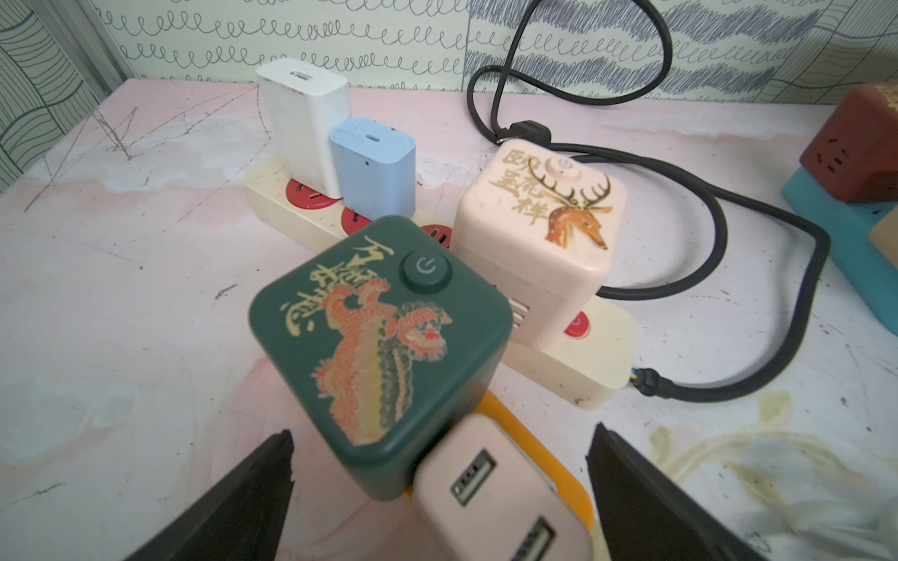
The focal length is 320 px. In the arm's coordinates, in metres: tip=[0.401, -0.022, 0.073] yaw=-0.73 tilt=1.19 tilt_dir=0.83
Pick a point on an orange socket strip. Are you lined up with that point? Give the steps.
Orange socket strip: at (559, 467)
Spot straight below the gripper: (443, 451)
Offset right in the picture ≈ 0.045 m
Offset up in the picture ≈ 0.001 m
Picture right, in the arm's axes = (cos(yaw), sin(yaw)) = (cos(-0.73), sin(-0.73)) = (0.745, -0.667)
Picture up, in the arm's axes = (-sin(yaw), cos(yaw)) = (0.667, 0.745)
Move = offset right × picture right + offset up × picture up = 0.045 × (0.745, -0.667) + 0.001 × (0.667, 0.745) = (0.034, -0.029) m
New position = tip + move = (0.401, -0.022) + (0.034, -0.029) = (0.435, -0.051) m
Distance to move = √(0.034² + (-0.029)²) = 0.045 m
Lined up (within 0.02 m)? 0.045 ≥ 0.02, so no
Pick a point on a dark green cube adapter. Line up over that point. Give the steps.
Dark green cube adapter: at (379, 340)
Spot straight below the gripper: (443, 451)
Offset right in the picture ≈ -0.017 m
Offset up in the picture ≈ 0.014 m
Picture right, in the arm's axes = (cos(yaw), sin(yaw)) = (cos(-0.73), sin(-0.73)) = (0.745, -0.667)
Picture up, in the arm's axes = (-sin(yaw), cos(yaw)) = (0.667, 0.745)
Move = offset right × picture right + offset up × picture up = -0.017 × (0.745, -0.667) + 0.014 × (0.667, 0.745) = (-0.003, 0.022) m
New position = tip + move = (0.401, -0.022) + (-0.003, 0.022) = (0.398, 0.000) m
Distance to move = √((-0.003)² + 0.022²) = 0.022 m
Lined up before the move (within 0.02 m)? 0.022 ≥ 0.02, so no
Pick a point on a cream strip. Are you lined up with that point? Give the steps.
Cream strip: at (598, 374)
Spot straight below the gripper: (443, 451)
Offset right in the picture ≈ 0.071 m
Offset up in the picture ≈ 0.037 m
Picture right, in the arm's axes = (cos(yaw), sin(yaw)) = (cos(-0.73), sin(-0.73)) = (0.745, -0.667)
Picture up, in the arm's axes = (-sin(yaw), cos(yaw)) = (0.667, 0.745)
Move = offset right × picture right + offset up × picture up = 0.071 × (0.745, -0.667) + 0.037 × (0.667, 0.745) = (0.078, -0.020) m
New position = tip + move = (0.401, -0.022) + (0.078, -0.020) = (0.479, -0.042) m
Distance to move = √(0.078² + (-0.020)²) = 0.081 m
Lined up (within 0.02 m)? 0.081 ≥ 0.02, so no
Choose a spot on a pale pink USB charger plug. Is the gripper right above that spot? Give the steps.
Pale pink USB charger plug: at (486, 490)
Spot straight below the gripper: (443, 451)
Offset right in the picture ≈ 0.010 m
Offset up in the picture ≈ -0.013 m
Picture right, in the arm's axes = (cos(yaw), sin(yaw)) = (cos(-0.73), sin(-0.73)) = (0.745, -0.667)
Picture up, in the arm's axes = (-sin(yaw), cos(yaw)) = (0.667, 0.745)
Move = offset right × picture right + offset up × picture up = 0.010 × (0.745, -0.667) + (-0.013) × (0.667, 0.745) = (-0.001, -0.016) m
New position = tip + move = (0.401, -0.022) + (-0.001, -0.016) = (0.400, -0.038) m
Distance to move = √((-0.001)² + (-0.016)²) = 0.016 m
Lined up (within 0.02 m)? 0.016 < 0.02, so yes
